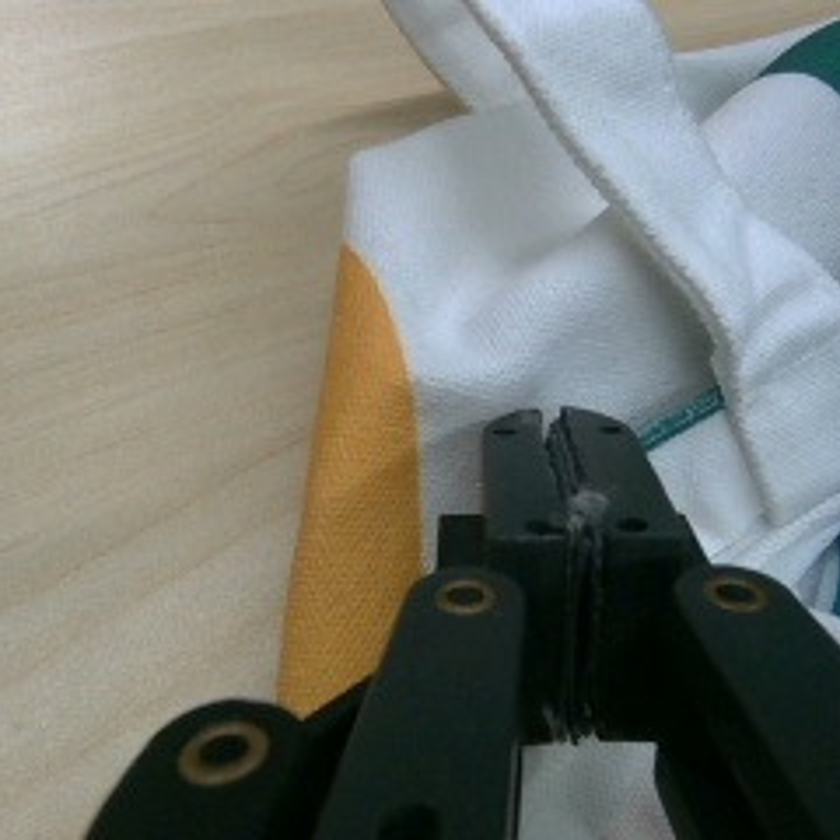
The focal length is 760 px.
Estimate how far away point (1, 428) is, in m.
0.127
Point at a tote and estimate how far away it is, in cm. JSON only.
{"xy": [722, 243], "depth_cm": 10.2}
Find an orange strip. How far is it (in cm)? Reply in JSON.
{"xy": [358, 568], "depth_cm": 9.9}
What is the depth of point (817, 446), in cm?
11.6
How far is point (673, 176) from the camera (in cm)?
9.7
